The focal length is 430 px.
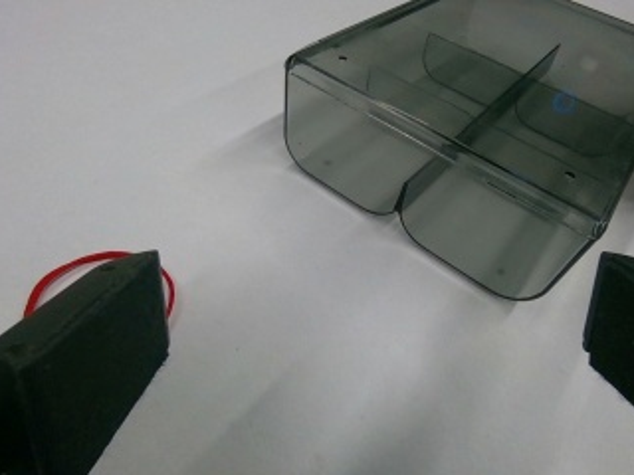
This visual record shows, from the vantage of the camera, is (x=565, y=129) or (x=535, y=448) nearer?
(x=535, y=448)

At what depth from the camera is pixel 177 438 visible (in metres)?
0.121

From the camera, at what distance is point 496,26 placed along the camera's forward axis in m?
0.269

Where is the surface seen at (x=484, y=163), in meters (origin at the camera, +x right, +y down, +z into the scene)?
(0.052, -0.023, 0.130)

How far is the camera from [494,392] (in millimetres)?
137

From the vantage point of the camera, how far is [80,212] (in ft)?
0.553

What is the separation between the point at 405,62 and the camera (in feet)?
0.785

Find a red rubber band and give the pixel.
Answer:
(111, 254)

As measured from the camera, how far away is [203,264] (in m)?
0.159

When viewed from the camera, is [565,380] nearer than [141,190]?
Yes

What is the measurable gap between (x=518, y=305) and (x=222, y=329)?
4.30 inches

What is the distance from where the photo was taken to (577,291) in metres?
0.167

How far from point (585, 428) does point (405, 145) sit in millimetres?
109

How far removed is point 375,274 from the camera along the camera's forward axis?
0.164m

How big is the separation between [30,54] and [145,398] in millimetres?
210

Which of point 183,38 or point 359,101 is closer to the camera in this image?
point 359,101

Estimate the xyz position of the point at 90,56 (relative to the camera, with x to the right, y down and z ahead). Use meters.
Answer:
(-0.124, -0.100, 0.241)

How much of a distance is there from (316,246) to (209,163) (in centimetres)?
6.5
